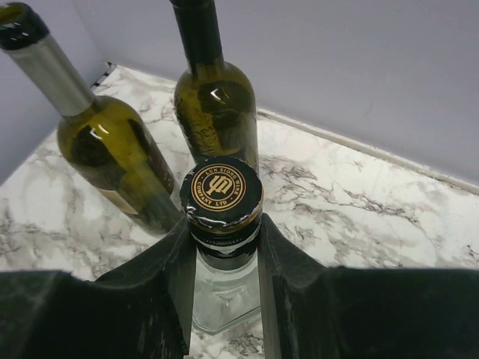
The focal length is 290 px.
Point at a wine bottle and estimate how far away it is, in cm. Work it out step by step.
Position in the image: (105, 141)
Edge pixels: (58, 144), (105, 96)
Apparent span = √((105 − 58)² + (144 − 96)²) = 67 px
Actual span ≈ 5.6 cm
Depth = focal length × actual span / apparent span = 290 × 5.6 / 67 = 24.2 cm
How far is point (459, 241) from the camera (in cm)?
37.0
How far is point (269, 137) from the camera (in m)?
0.467
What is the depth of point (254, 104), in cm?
25.8
